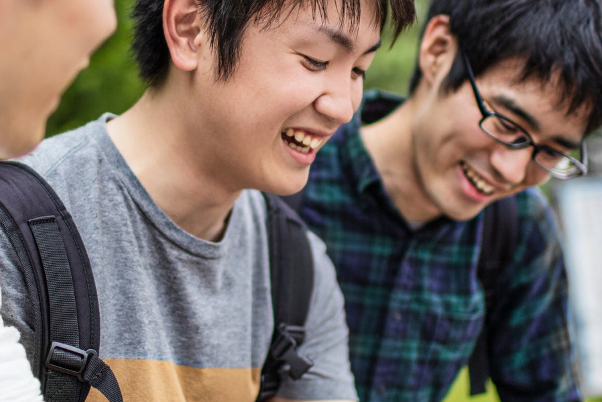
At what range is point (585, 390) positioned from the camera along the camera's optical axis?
7.27 m

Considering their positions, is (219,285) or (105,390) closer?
(105,390)

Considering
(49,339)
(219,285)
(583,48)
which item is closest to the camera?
(49,339)

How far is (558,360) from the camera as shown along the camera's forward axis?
2.68 m

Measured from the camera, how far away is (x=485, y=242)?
270 centimetres

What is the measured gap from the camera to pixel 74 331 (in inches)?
65.2

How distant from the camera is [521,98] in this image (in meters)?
2.53

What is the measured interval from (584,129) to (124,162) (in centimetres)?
131

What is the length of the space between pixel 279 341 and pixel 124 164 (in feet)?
1.65

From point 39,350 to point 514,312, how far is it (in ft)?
4.92

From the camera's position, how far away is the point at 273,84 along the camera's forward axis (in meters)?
1.88

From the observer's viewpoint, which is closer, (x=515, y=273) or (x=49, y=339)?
(x=49, y=339)

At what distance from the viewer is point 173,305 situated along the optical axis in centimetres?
190

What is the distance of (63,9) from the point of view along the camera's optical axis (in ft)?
3.70

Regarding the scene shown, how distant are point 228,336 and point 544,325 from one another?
1.09 meters

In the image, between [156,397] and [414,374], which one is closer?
[156,397]

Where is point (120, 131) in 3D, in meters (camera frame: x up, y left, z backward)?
(0.14, 0.37, -1.99)

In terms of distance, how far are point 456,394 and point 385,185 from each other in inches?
179

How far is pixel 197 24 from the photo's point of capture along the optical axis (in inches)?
76.2

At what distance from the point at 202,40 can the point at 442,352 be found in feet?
3.78

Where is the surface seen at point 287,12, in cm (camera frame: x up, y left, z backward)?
(36, 3, -189)

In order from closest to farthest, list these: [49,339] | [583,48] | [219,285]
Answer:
[49,339] → [219,285] → [583,48]

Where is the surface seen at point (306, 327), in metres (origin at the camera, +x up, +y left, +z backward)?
(-0.28, -0.01, -2.15)
